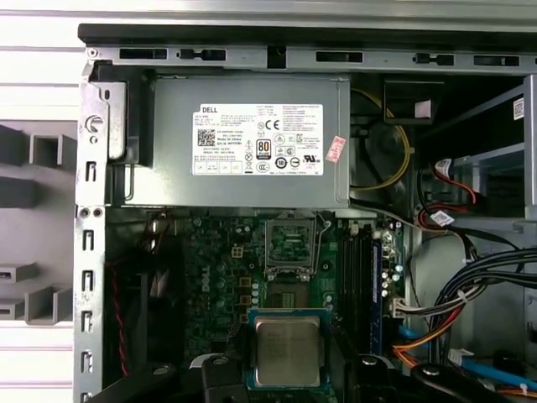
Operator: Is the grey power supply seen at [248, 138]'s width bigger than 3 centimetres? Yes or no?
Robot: yes
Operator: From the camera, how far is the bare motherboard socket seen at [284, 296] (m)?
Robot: 0.34 metres
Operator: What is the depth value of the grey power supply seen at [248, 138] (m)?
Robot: 0.20 metres
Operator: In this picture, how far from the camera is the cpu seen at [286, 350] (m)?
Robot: 0.15 metres
